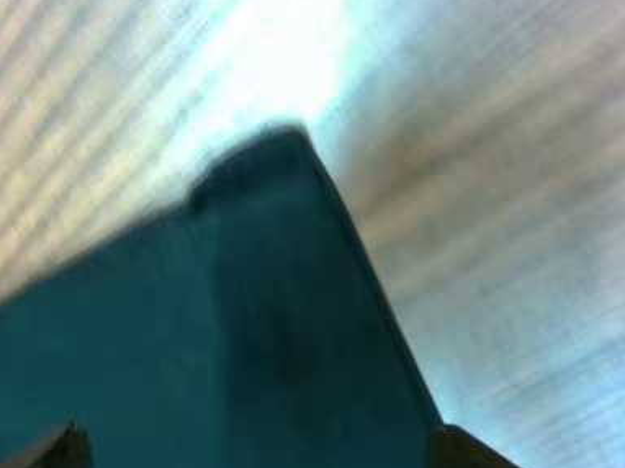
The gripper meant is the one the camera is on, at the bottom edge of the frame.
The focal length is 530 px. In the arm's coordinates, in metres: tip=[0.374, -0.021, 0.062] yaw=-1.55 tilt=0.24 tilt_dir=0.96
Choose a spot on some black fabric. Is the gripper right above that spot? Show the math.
Black fabric: pixel (206, 342)
Where the gripper would land: (301, 313)
Offset right in the image ≈ -0.029 m
Offset up in the image ≈ -0.012 m
Image right, in the arm's axes = (cos(yaw), sin(yaw)) = (cos(-1.55), sin(-1.55)) = (0.021, -1.000)
Image up, in the arm's axes = (-sin(yaw), cos(yaw)) = (1.000, 0.021)
Move = offset right × image right + offset up × image up = -0.029 × (0.021, -1.000) + (-0.012) × (1.000, 0.021) = (-0.013, 0.029) m
Goal = tip + move = (0.374, -0.021) + (-0.013, 0.029) = (0.361, 0.008) m
Length of the move = √((-0.013)² + 0.029²) = 0.032 m
Lined up (within 0.02 m)? 0.032 ≥ 0.02, so no
